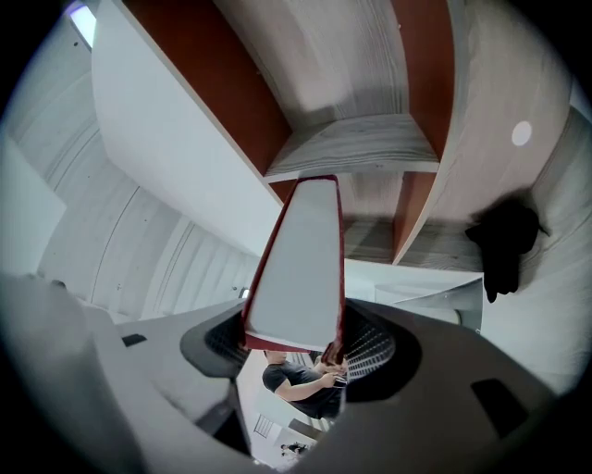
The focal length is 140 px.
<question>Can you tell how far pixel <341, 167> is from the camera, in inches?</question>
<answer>5.3 inches</answer>
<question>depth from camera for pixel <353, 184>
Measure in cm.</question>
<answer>30.7 centimetres</answer>
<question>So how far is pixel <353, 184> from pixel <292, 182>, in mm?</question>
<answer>159 millimetres</answer>
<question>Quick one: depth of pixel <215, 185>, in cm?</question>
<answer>51.8 centimetres</answer>
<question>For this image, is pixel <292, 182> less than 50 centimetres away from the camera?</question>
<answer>Yes</answer>
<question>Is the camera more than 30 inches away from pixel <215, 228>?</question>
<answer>Yes</answer>
